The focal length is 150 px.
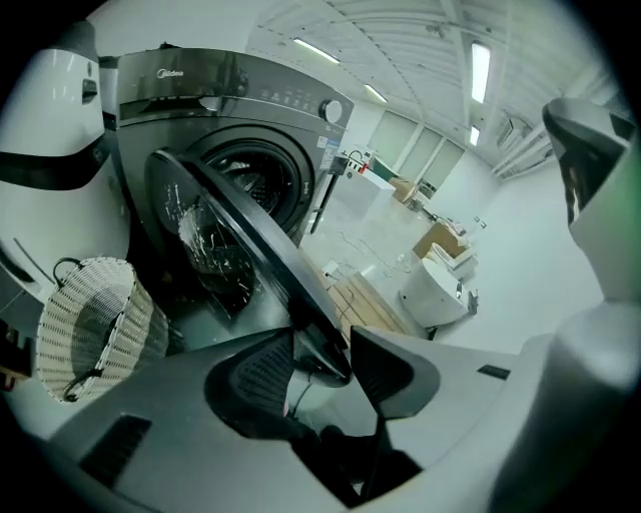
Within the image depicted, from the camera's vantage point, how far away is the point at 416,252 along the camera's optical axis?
247.5cm

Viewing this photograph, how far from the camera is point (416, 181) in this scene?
537.8cm

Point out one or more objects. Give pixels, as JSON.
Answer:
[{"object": "washing machine", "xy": [230, 90]}, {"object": "door", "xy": [240, 230]}]

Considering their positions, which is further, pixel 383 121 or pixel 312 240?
pixel 383 121

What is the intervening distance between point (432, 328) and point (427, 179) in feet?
20.39

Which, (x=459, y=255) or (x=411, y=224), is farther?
(x=411, y=224)

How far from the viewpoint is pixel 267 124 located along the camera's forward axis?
285mm

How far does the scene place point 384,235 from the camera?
2.49 meters

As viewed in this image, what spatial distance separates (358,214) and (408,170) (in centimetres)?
506.5

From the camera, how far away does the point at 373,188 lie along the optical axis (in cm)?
226.6

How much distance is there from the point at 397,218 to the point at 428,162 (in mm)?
4093

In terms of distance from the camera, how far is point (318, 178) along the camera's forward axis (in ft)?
1.82

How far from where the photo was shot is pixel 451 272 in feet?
5.68

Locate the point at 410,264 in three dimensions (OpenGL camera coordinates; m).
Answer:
(1.433, -0.140, -2.186)

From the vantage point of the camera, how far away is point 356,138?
5729mm

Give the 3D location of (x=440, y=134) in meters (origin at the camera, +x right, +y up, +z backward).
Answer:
(4.694, 4.689, -4.002)

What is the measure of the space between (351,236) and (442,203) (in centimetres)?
537.4

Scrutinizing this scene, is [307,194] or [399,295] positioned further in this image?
[399,295]
